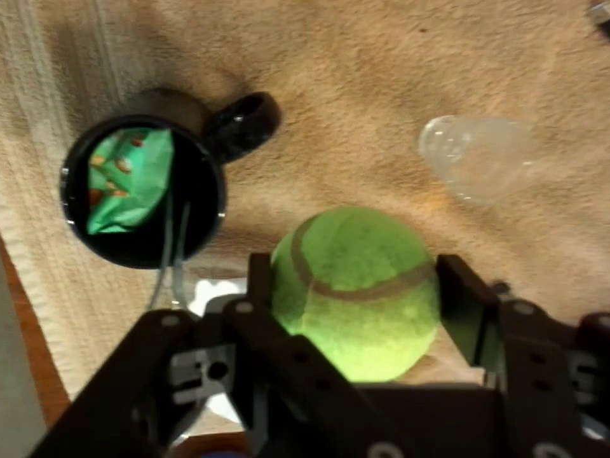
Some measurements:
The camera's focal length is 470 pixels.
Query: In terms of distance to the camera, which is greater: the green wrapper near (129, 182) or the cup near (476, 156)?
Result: cup
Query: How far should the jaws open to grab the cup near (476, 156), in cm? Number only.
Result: 8.1
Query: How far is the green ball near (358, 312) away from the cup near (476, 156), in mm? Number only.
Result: 240
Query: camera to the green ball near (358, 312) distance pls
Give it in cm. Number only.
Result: 13.9
